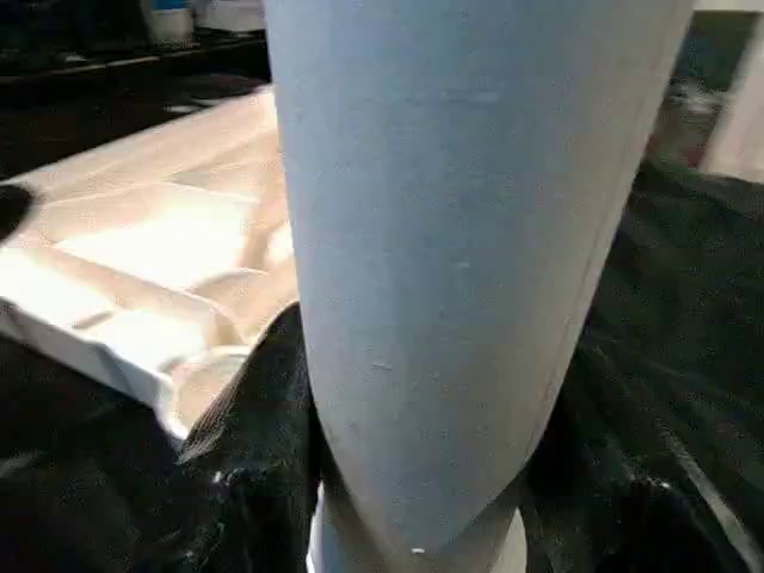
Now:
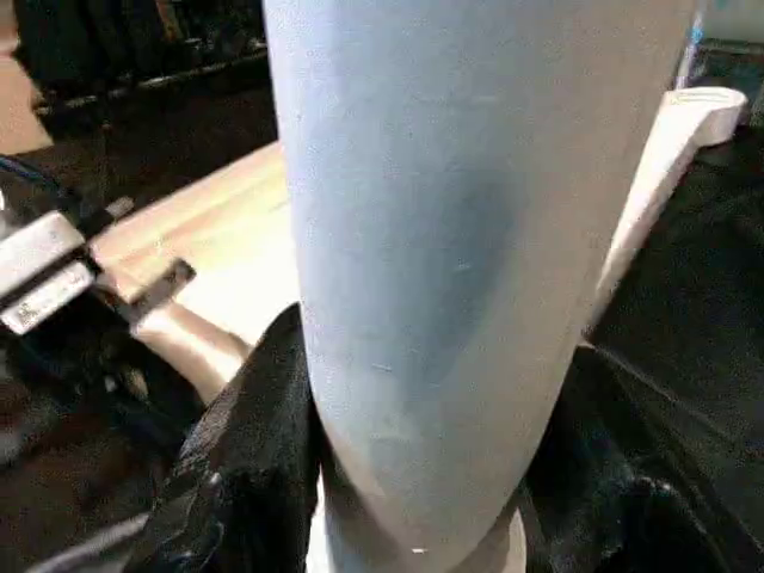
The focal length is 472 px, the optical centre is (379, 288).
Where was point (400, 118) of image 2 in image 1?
moved
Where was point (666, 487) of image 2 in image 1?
on the gripper
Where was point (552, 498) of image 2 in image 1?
on the gripper
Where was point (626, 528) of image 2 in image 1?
on the gripper
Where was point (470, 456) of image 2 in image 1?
moved
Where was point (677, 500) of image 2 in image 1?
on the gripper
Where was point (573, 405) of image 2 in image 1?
on the gripper
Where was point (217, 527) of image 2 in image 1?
on the gripper
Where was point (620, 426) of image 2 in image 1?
on the gripper
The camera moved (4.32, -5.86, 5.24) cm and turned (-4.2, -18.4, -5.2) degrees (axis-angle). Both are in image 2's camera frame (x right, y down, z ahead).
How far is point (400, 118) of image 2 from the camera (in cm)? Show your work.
Same point in image 1: it moved, so can't triangulate
Estimated depth ≈ 4.3 cm
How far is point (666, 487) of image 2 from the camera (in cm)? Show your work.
Same point in image 1: it moves with the camera, so can't triangulate
Estimated depth ≈ 5.4 cm
